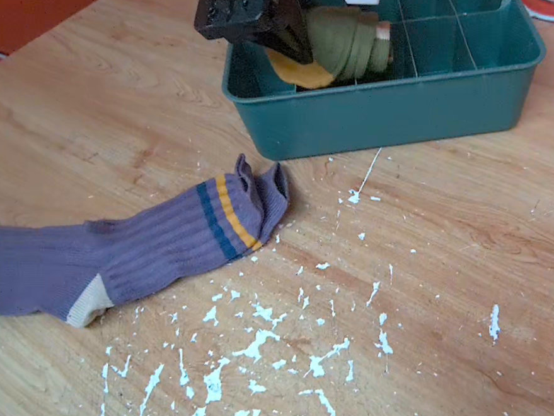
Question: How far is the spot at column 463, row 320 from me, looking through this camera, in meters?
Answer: Its depth is about 0.310 meters.

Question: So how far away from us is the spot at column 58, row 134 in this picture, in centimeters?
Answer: About 58.3 centimeters from the camera.

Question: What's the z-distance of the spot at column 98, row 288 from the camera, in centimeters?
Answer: Somewhere near 40.9 centimeters.

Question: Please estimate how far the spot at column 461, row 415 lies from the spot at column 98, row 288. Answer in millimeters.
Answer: About 312 millimeters apart.

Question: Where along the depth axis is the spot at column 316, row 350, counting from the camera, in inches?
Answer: Looks like 13.1 inches.

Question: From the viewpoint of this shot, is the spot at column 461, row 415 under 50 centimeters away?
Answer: Yes

